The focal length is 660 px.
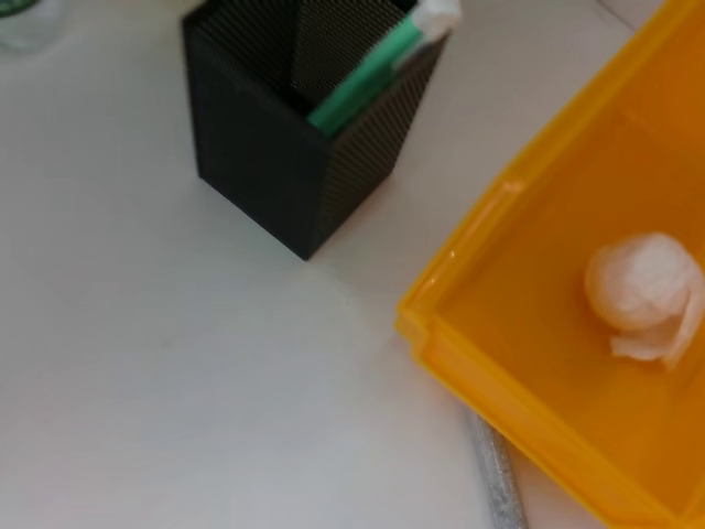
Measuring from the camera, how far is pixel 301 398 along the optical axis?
29.5cm

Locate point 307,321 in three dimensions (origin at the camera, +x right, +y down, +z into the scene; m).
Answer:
(-0.024, 0.026, 0.310)

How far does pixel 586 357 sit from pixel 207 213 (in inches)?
7.70

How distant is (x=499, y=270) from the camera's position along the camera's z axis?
1.097 feet

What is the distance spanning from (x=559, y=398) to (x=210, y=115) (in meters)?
0.200

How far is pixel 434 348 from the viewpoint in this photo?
0.266 metres

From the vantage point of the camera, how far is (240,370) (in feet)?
0.971

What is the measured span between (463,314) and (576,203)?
95 millimetres

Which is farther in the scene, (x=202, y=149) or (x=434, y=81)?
(x=434, y=81)

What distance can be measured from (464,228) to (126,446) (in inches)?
6.49

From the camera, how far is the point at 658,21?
0.256m

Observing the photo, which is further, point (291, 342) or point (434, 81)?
point (434, 81)

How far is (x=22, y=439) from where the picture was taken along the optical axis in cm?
27.1

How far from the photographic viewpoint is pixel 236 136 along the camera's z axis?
26.7 centimetres

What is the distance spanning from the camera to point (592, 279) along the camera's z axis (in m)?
0.315

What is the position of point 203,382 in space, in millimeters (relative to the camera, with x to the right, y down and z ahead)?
(-68, 51, 291)

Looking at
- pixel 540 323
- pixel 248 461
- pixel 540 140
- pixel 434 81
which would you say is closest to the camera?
pixel 540 140

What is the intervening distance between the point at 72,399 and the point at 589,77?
32.8 centimetres

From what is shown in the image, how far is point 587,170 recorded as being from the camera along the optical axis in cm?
36.9

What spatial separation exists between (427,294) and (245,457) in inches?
4.18

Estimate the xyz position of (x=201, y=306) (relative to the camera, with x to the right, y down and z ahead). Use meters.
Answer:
(-0.073, 0.019, 0.305)

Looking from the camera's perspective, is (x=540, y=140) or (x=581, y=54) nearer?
(x=540, y=140)

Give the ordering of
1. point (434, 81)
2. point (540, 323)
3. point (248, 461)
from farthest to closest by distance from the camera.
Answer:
point (434, 81), point (540, 323), point (248, 461)
